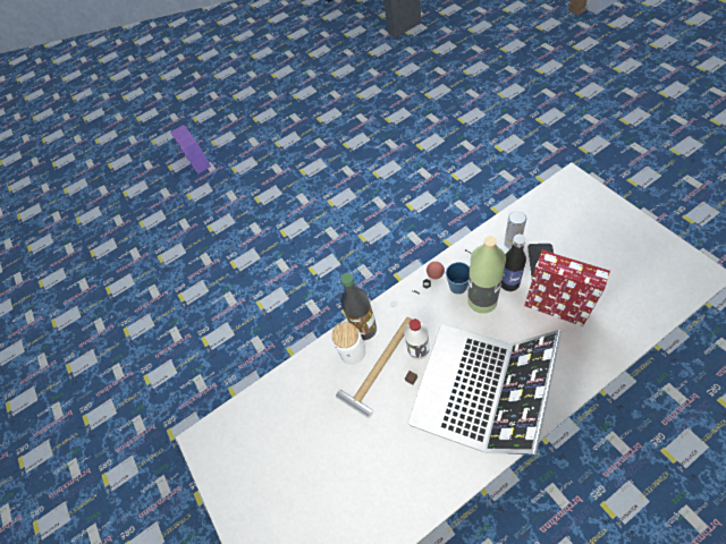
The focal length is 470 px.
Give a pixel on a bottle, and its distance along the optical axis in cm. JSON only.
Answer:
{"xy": [514, 264], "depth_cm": 128.7}

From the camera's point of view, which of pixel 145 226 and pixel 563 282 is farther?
pixel 145 226

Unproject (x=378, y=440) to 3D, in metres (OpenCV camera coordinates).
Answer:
(0.040, 0.444, 1.245)

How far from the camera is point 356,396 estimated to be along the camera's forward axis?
50.74 inches

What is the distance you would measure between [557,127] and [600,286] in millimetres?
1732

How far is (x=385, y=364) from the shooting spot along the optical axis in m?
1.335

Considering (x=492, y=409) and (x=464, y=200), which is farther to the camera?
(x=464, y=200)

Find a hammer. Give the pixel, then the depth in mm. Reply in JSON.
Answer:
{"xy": [372, 375], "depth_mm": 1312}

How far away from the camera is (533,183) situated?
2.412 m

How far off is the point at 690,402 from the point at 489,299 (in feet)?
3.513

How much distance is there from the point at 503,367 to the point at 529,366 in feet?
0.350

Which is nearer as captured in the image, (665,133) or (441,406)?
(441,406)

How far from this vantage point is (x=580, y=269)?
117.1 centimetres

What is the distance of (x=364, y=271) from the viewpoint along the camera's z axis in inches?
90.19

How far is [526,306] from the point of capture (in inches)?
53.99

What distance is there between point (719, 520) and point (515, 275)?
44.91 inches

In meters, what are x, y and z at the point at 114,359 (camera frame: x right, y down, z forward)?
(-1.184, 0.418, 2.248)

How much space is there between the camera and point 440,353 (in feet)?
4.363

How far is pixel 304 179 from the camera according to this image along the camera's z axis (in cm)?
266.8
